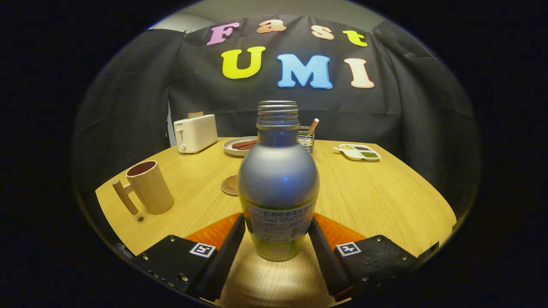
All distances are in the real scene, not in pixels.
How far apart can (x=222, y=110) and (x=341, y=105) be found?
0.734 meters

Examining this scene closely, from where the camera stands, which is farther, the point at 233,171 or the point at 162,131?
the point at 162,131

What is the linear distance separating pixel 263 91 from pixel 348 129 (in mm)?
555

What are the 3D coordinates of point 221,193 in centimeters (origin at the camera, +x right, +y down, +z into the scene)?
(-12.2, 8.4, 28.4)

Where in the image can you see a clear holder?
(307, 137)

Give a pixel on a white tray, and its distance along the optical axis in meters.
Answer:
(358, 152), 0.458 meters

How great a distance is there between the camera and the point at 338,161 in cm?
42.6

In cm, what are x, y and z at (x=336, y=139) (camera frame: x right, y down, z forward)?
(34.5, -13.2, 75.0)

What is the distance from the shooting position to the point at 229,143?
598 mm

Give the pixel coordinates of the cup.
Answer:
[150, 188]

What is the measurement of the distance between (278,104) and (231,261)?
0.142m

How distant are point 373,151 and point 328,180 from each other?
30.6cm

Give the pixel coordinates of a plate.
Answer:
(230, 149)

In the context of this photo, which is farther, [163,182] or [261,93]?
[261,93]

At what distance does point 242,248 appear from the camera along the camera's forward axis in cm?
15.5

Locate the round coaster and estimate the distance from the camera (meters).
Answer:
(230, 185), 0.307 meters

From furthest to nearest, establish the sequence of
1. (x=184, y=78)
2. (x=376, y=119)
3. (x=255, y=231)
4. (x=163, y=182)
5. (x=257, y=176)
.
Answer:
(x=184, y=78) → (x=376, y=119) → (x=163, y=182) → (x=255, y=231) → (x=257, y=176)

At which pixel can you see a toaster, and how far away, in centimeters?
(196, 133), 53.7 centimeters

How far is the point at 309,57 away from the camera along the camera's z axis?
59.5cm

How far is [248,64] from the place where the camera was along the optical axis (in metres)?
0.668

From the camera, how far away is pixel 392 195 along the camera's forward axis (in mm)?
232

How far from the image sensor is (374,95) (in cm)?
57.4

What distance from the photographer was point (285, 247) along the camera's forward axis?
4.50 inches
